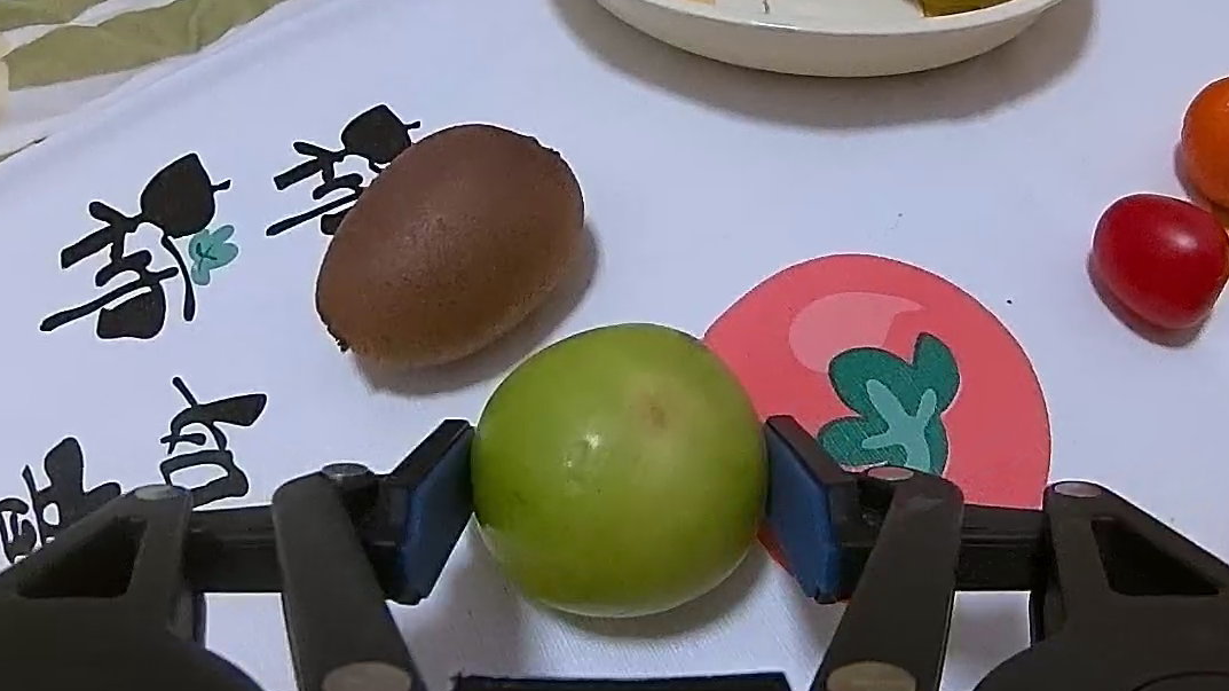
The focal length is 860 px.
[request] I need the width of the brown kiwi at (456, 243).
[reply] The estimated width of the brown kiwi at (456, 243) is 4.5 centimetres.
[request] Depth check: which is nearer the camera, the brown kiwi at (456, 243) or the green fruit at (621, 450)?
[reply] Between the brown kiwi at (456, 243) and the green fruit at (621, 450), the lens is nearest to the green fruit.
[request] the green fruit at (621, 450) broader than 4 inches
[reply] no
